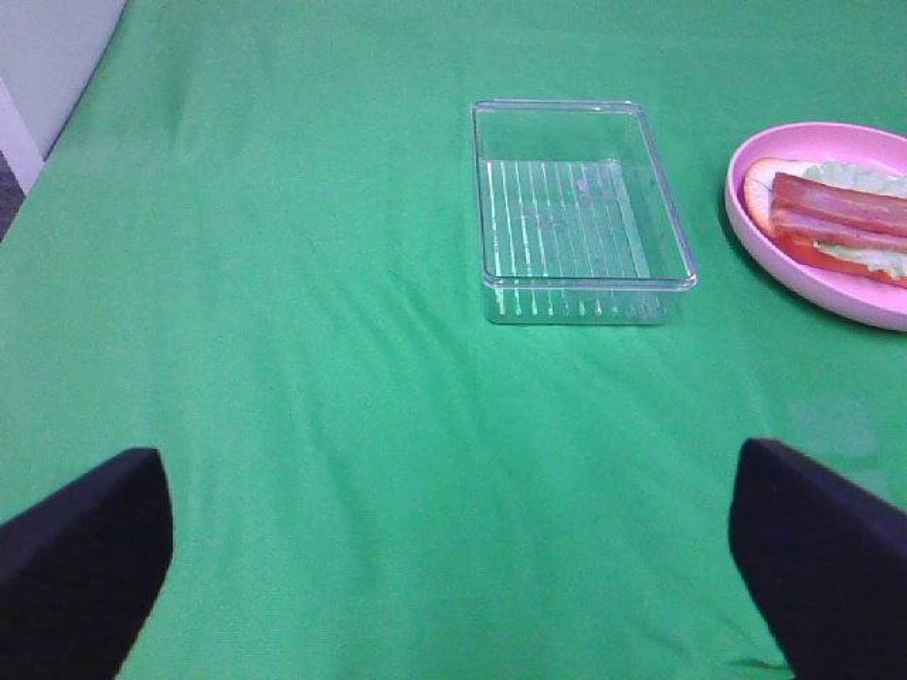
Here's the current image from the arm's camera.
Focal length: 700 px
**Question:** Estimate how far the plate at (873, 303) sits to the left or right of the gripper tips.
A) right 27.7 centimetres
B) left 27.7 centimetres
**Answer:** A

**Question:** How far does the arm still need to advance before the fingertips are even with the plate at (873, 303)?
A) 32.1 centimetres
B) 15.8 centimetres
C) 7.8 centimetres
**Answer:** A

